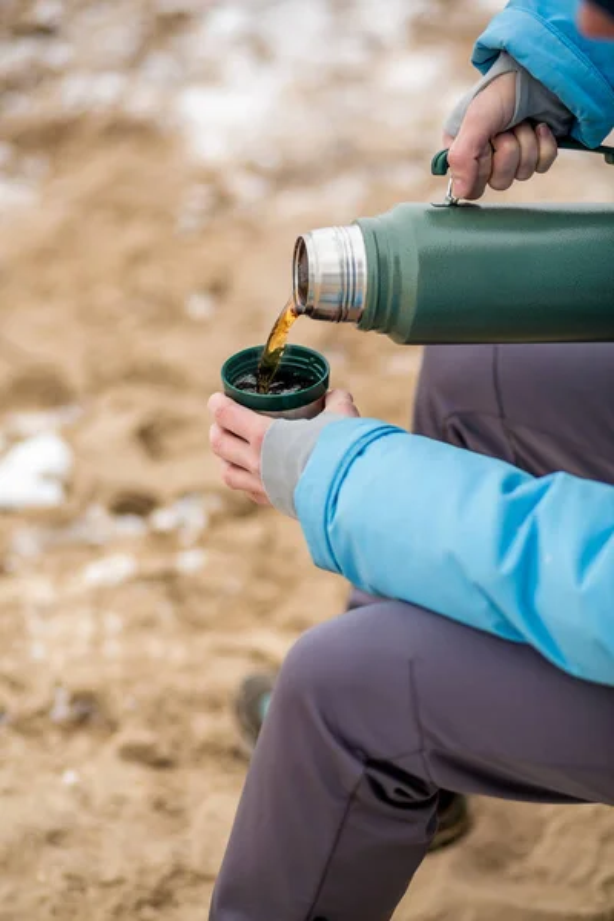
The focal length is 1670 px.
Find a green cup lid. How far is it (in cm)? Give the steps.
Position in the image: (289, 363)
Edge pixels: (221, 381), (329, 376)
Size in the image = √((329 - 221)² + (381 - 376)²) = 108 px
Physical size ≈ 9.4 cm
Depth = focal length · physical size / size in the image = 1670 · 9.4 / 108 = 145.4 cm
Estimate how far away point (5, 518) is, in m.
2.126
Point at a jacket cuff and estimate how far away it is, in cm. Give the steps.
Position in the image: (332, 481)
Edge pixels: (312, 557), (355, 419)
Size in the image = √((355 - 312)² + (557 - 419)²) = 145 px
Physical size ≈ 11.3 cm
Depth = focal length · physical size / size in the image = 1670 · 11.3 / 145 = 130.1 cm
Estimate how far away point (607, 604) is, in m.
1.194
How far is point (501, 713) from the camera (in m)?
1.265
